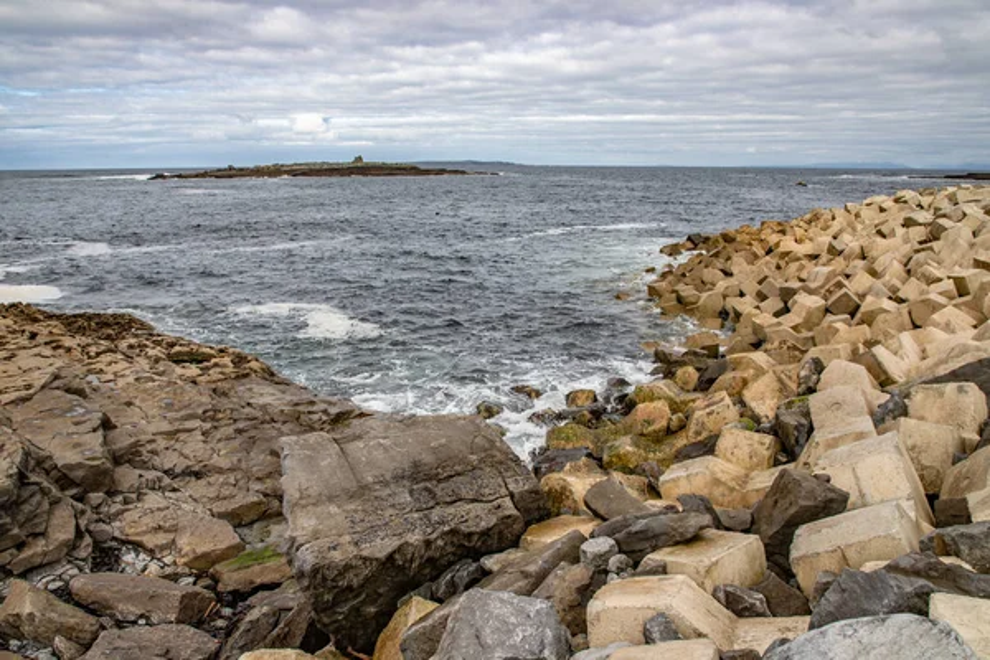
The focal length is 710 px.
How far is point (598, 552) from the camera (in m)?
5.836
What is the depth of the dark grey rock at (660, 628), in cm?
452.0
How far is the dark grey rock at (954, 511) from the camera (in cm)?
578.5
